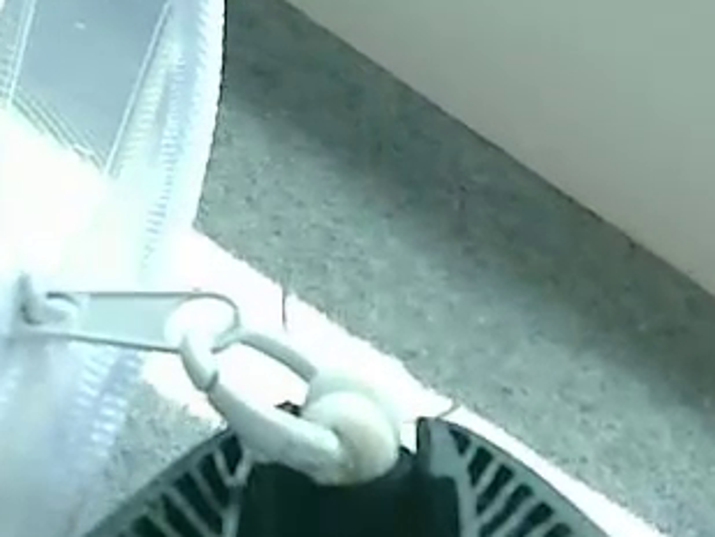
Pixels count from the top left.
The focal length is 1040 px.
Point <112, 487> is at a depth of 34.2 cm.
From the viewpoint of this photo, point <713, 241> is 55.0 cm away.
Taking depth into account, point <112, 487> and point <304, 167> are 18.9 cm apart.
Point <533, 77> appears at a camera distance of 53.4 cm.
The depth of point <357, 31> is 55.8 cm.
Judging by eye, point <304, 167> is 48.1 cm from the camera.
The depth of point <452, 311> is 46.7 cm.
